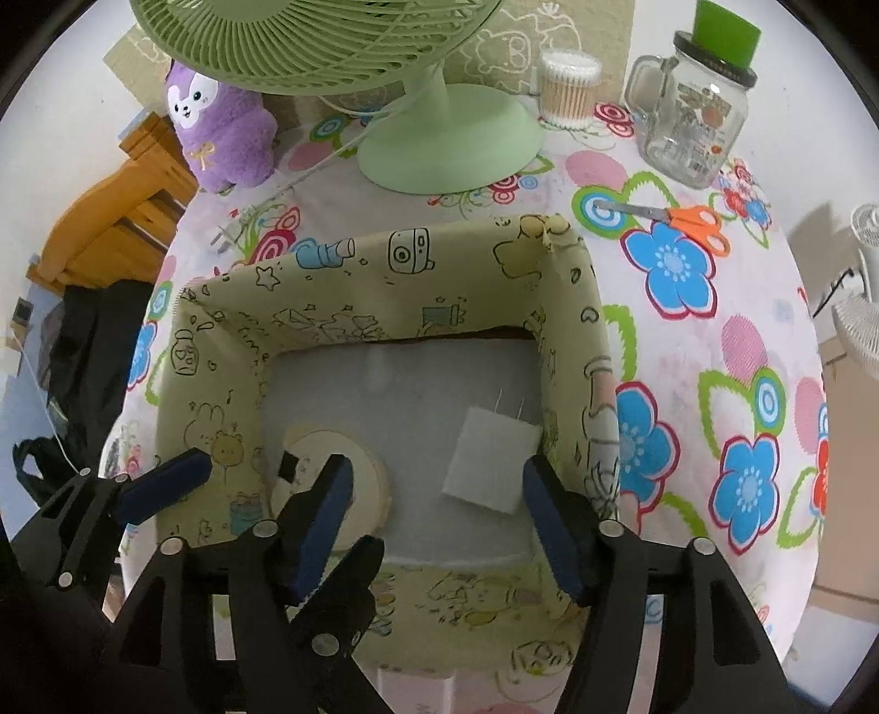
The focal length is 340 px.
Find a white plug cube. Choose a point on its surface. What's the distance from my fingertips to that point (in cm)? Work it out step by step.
Where the fingertips would meet: pixel (439, 469), depth: about 12.9 cm
White plug cube: pixel (495, 445), depth: about 16.1 cm
Forward = object depth - fingertip depth = 16.1 - 12.9 = 3.2 cm
Right of the fingertips: about 2.7 cm
Down from the fingertips: about -0.3 cm
Total distance = sqrt(forward^2 + right^2 + down^2) = sqrt(3.2^2 + 2.7^2 + (-0.3)^2) = 4.2 cm
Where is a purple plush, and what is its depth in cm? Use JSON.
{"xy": [224, 127], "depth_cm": 22.5}
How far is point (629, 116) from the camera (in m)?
0.25
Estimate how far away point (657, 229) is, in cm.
20.8
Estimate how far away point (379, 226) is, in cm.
24.9
